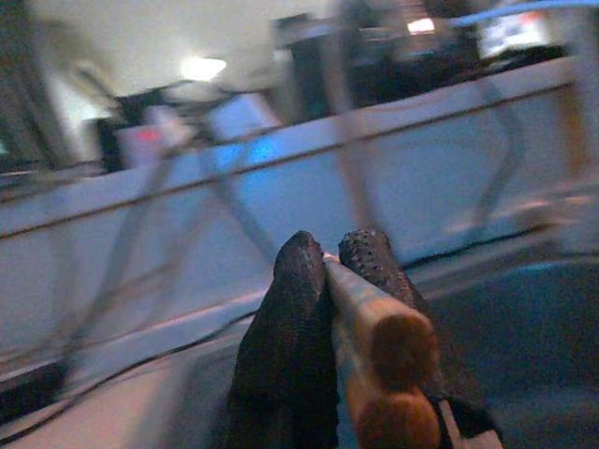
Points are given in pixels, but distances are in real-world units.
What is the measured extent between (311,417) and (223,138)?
16.94 inches

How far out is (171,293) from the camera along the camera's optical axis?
0.473 meters

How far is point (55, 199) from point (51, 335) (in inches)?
6.39

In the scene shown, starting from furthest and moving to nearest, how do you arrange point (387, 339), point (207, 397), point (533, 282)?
point (533, 282)
point (207, 397)
point (387, 339)

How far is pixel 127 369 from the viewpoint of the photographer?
17.76 inches

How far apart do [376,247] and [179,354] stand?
1.436 ft

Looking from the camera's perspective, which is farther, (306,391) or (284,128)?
(284,128)

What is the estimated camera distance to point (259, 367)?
0.202 feet

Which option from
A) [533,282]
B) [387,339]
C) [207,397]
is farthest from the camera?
[533,282]

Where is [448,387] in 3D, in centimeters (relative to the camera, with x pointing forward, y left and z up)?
(5.8, -2.3, -2.6)

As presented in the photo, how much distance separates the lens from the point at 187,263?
468 millimetres

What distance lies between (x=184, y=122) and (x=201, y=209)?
11.2 cm

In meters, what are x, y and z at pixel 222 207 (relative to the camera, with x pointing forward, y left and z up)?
(0.458, 0.096, 0.020)

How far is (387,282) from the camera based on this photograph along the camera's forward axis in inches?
2.84

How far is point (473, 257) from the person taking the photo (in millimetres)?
496

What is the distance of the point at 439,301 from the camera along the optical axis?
1.424 feet

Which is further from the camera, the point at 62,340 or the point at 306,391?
the point at 62,340

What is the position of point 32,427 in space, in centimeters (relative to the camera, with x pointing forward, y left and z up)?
(38.4, 27.4, -20.8)

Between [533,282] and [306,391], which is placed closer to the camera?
[306,391]

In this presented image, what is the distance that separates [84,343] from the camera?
455 millimetres

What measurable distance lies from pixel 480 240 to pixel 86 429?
50.9cm

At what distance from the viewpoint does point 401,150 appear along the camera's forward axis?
490 mm

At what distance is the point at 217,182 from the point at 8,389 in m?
0.322
